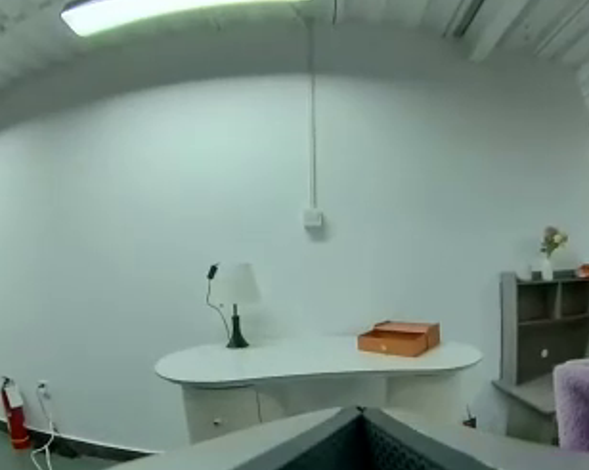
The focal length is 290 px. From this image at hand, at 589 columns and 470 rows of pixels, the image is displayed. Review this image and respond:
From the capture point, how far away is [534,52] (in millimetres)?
1452

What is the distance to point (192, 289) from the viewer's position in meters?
1.432

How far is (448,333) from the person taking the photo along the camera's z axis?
125.7 centimetres

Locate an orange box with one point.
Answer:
(398, 339)

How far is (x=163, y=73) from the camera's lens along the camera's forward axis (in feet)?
5.423

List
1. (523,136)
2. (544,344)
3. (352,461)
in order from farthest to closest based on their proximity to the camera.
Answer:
(523,136) > (544,344) > (352,461)

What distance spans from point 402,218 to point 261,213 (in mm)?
704

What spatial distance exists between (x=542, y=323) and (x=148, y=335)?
84.23 inches

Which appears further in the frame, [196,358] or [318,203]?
[318,203]

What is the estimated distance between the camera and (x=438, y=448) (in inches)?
2.26

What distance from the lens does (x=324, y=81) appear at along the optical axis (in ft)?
5.057

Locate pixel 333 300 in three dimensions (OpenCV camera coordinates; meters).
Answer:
(0.183, 0.317, 1.351)

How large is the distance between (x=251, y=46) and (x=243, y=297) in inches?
56.74

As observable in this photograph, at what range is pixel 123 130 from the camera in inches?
63.71

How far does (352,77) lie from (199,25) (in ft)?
3.360

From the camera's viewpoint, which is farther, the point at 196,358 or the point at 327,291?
the point at 327,291

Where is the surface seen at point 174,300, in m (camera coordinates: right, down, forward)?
(-0.611, 0.320, 1.433)

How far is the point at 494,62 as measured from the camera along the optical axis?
1.479m
